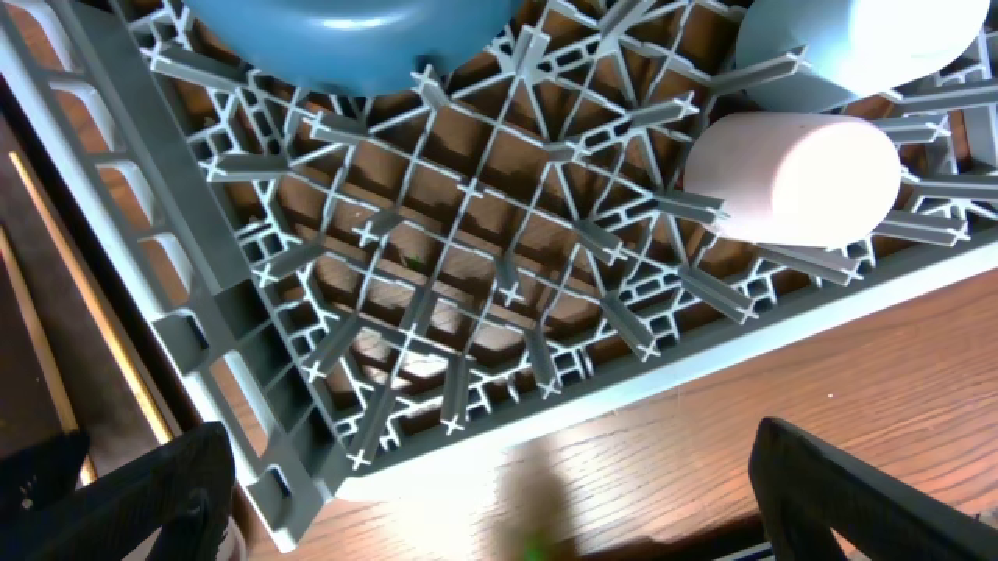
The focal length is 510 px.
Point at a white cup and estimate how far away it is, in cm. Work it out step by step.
Location: (796, 173)
Edges: (788, 246), (796, 113)
Size in the image = sqrt((796 - 788)^2 + (246 - 113)^2) = 133 px
Actual size ≈ 6.1 cm
Depth = focal length * actual size / size in the image = 510 * 6.1 / 133 = 23.4 cm
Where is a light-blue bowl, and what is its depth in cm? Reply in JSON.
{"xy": [858, 39], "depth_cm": 21.1}
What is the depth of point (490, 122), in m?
0.298
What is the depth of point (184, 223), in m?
0.272
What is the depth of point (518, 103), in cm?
30.3
